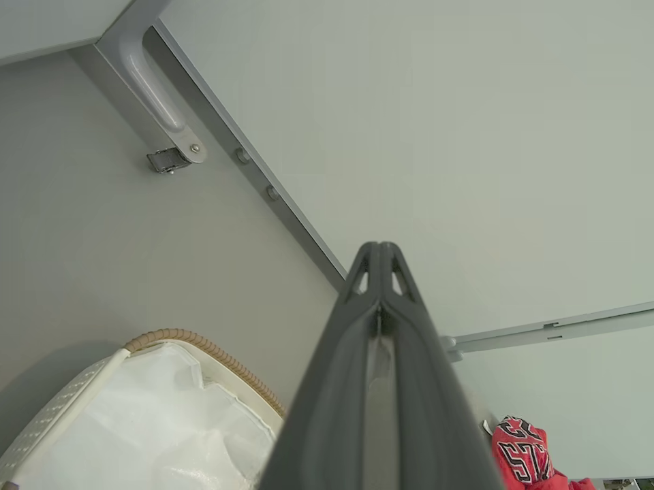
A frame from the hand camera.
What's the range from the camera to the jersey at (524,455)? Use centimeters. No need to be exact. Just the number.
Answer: 48
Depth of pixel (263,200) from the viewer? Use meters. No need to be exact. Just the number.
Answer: 0.78
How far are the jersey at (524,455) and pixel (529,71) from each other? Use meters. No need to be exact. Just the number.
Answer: 0.59
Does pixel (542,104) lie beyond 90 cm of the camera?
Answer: No.
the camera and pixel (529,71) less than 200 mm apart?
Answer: No.
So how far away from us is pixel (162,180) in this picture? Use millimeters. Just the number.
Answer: 588
